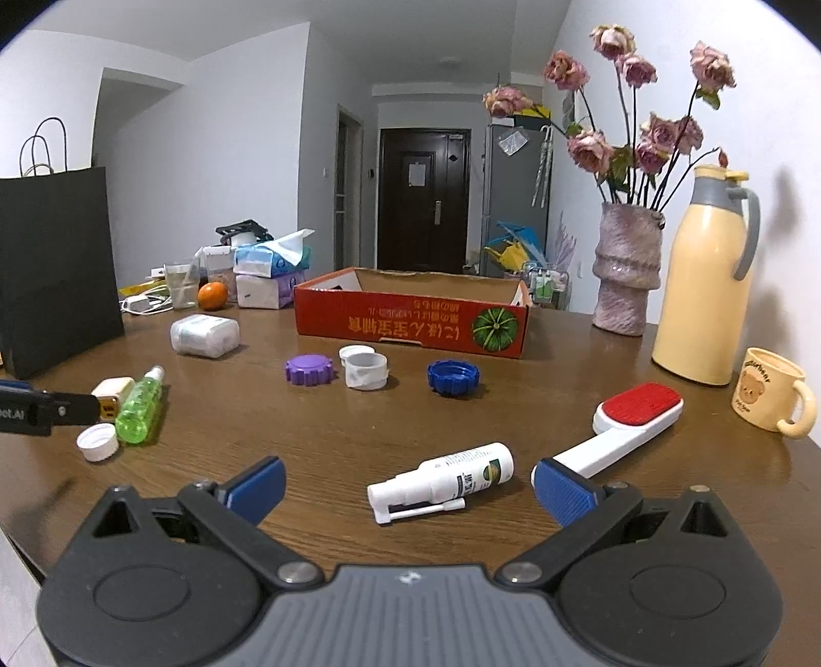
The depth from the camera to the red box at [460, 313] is 474 millimeters.
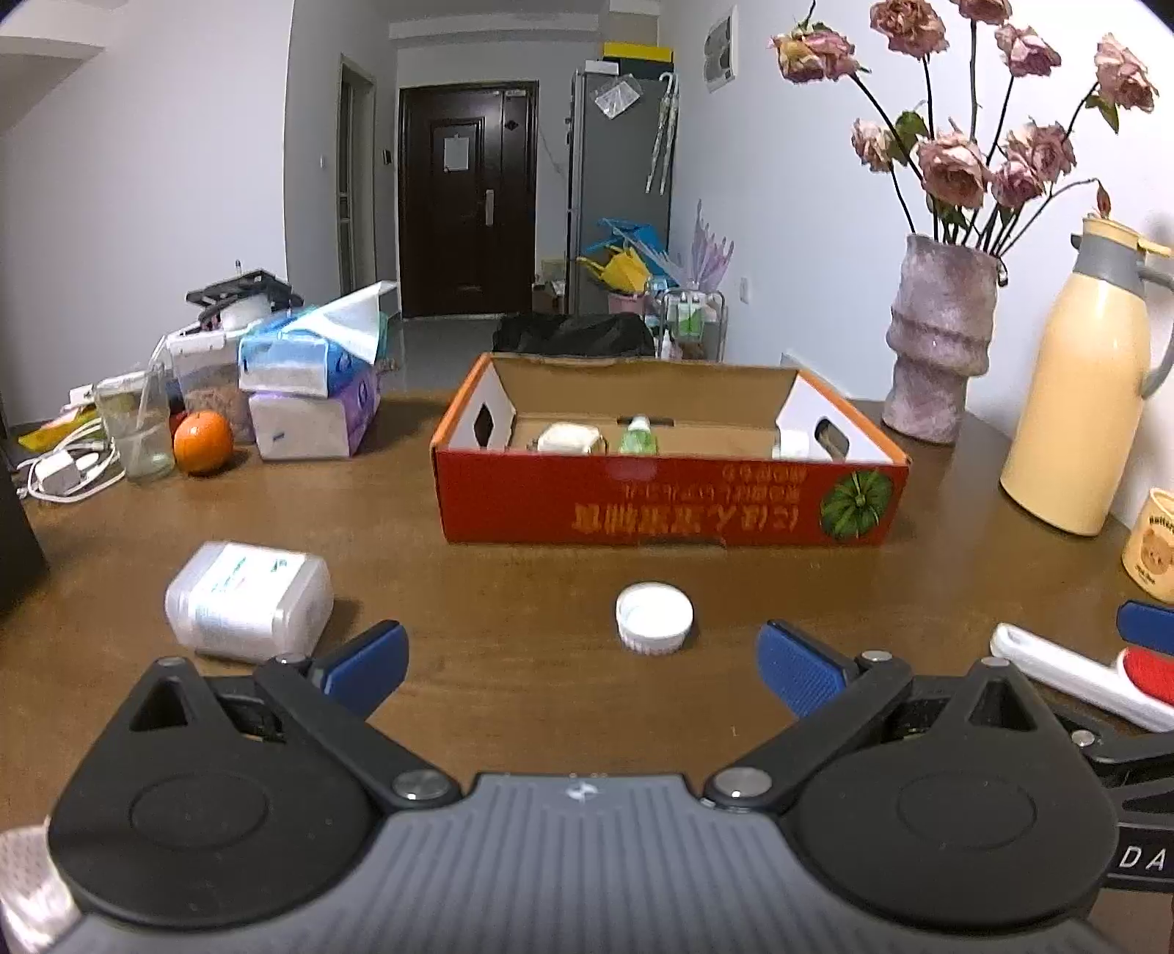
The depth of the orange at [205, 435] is 421 millimeters.
